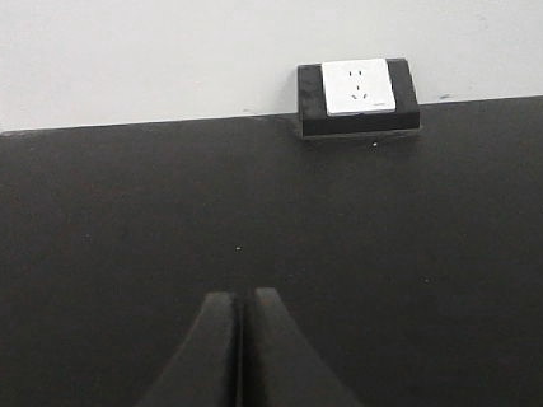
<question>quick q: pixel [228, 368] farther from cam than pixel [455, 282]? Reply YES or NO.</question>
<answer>NO</answer>
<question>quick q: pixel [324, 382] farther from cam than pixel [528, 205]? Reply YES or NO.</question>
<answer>NO</answer>
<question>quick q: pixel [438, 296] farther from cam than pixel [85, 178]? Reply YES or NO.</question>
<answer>NO</answer>
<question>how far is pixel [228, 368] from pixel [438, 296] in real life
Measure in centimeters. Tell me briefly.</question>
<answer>It's about 42.2 cm.</answer>
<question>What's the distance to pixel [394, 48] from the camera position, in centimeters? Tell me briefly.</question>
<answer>Maybe 83.5 cm.</answer>
